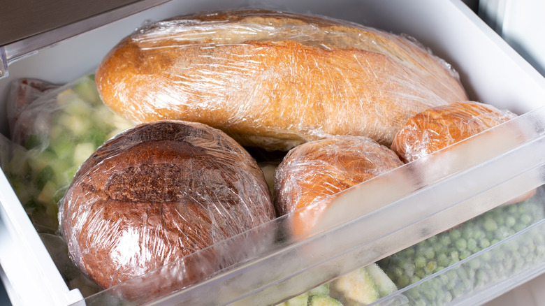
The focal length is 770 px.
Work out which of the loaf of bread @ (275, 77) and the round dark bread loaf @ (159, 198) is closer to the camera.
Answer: round dark bread loaf
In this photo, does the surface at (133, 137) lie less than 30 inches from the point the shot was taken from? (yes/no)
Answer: Yes
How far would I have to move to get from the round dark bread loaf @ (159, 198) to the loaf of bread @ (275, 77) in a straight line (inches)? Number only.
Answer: 6.0
